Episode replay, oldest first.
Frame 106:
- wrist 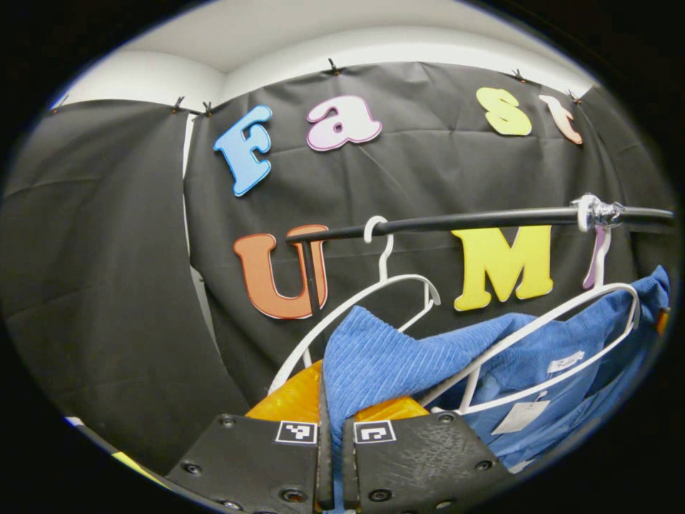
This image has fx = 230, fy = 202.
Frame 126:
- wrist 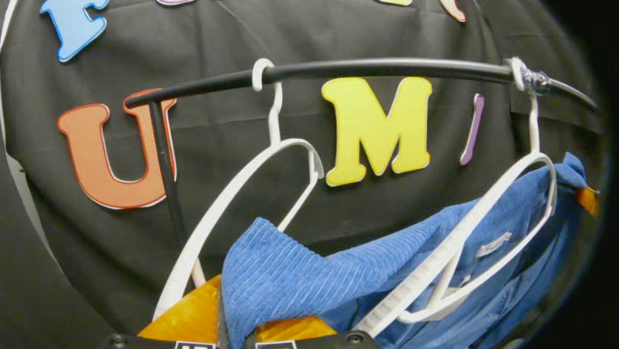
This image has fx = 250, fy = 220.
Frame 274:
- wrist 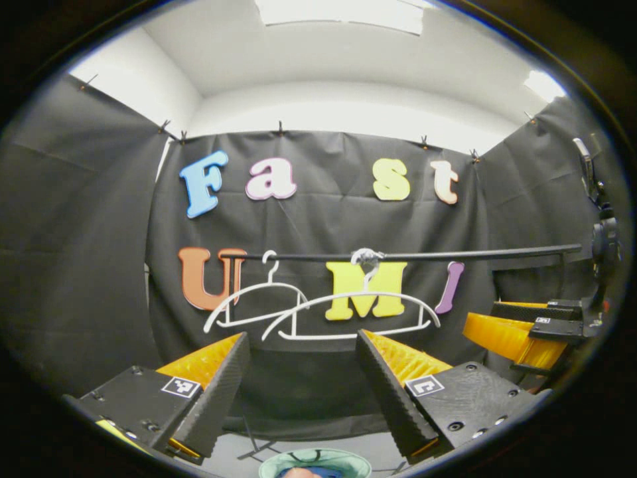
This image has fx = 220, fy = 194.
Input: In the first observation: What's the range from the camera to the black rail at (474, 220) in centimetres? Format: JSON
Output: {"estimate_cm": 18.1}
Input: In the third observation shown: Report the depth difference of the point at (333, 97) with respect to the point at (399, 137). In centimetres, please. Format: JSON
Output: {"estimate_cm": 34.5}
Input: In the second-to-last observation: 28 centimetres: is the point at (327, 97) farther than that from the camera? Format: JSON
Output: {"estimate": true}
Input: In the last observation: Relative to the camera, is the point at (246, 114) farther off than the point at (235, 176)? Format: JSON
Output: {"estimate": true}
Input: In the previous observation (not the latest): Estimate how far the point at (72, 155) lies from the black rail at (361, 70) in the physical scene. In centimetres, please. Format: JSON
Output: {"estimate_cm": 54.9}
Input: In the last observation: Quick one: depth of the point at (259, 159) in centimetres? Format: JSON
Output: {"estimate_cm": 80.8}
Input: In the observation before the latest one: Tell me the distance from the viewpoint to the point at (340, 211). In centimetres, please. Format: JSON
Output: {"estimate_cm": 63.7}
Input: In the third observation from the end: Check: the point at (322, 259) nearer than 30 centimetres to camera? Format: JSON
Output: {"estimate": false}
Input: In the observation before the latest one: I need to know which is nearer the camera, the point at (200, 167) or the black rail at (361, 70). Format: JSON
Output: {"estimate": "black rail at (361, 70)"}
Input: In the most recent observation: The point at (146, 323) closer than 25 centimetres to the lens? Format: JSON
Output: {"estimate": false}
